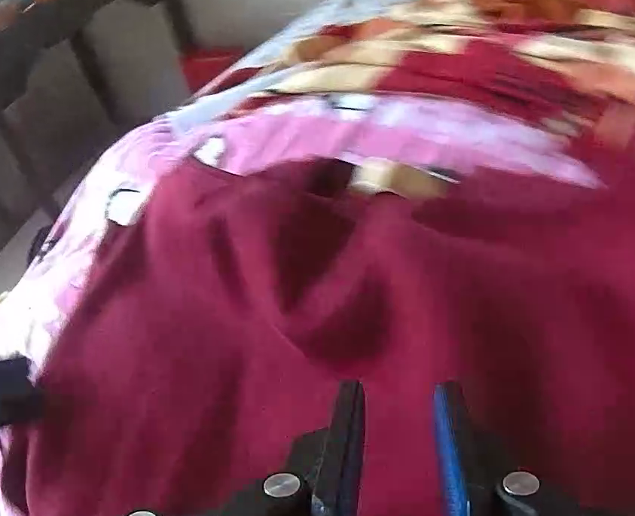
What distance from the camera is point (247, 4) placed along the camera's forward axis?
140.1 cm

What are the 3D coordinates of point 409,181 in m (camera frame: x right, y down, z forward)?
(0.046, -0.040, 0.233)

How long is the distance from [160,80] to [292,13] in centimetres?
80.5

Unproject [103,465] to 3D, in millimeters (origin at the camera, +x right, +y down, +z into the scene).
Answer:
(-107, 97, 191)

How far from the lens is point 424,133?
0.27 meters

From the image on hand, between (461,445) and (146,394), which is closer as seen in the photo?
(461,445)

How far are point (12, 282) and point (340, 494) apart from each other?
1.91 meters

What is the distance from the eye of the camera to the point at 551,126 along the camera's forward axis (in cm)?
24.6

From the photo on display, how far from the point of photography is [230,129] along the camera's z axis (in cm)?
34.9

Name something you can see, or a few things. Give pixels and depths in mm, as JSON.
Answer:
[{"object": "dark wooden table", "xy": [34, 45], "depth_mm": 1106}]

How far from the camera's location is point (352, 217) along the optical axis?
0.23 meters

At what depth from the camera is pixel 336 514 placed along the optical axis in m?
0.07

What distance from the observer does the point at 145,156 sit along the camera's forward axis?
395 millimetres

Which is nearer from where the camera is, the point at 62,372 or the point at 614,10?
the point at 62,372

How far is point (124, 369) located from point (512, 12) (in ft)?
1.57

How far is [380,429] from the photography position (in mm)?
137

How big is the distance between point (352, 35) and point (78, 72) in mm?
2086

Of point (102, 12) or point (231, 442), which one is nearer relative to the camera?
point (231, 442)
